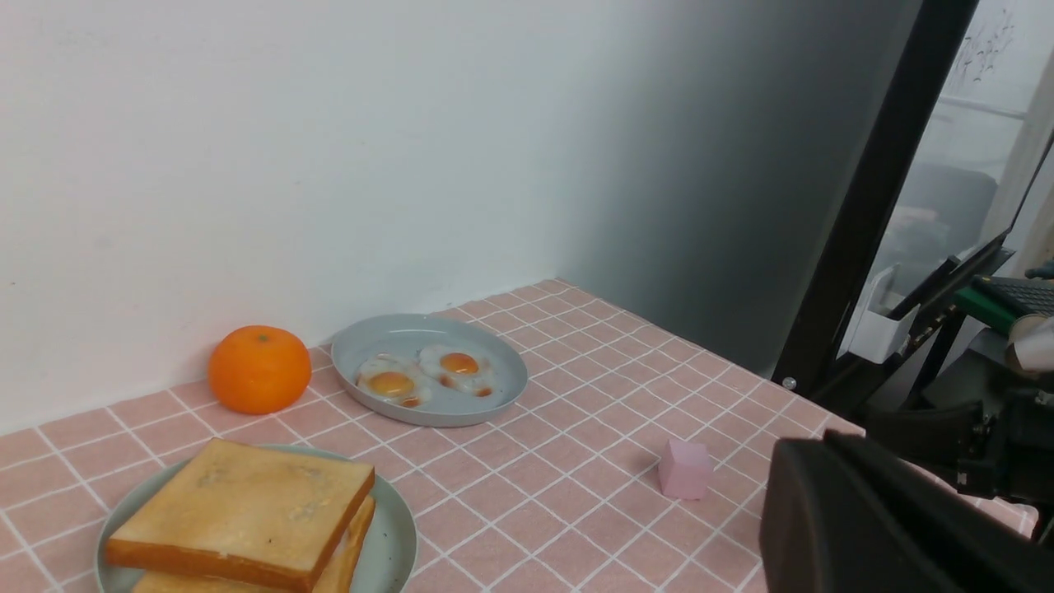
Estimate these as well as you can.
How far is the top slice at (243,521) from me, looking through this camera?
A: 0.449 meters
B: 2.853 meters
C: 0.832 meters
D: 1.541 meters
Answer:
A
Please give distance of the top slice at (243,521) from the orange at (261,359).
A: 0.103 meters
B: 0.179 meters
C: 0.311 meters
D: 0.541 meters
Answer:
B
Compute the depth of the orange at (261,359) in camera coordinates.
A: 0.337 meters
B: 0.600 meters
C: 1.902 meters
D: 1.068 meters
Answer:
B
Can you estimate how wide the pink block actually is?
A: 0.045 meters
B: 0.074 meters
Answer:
A
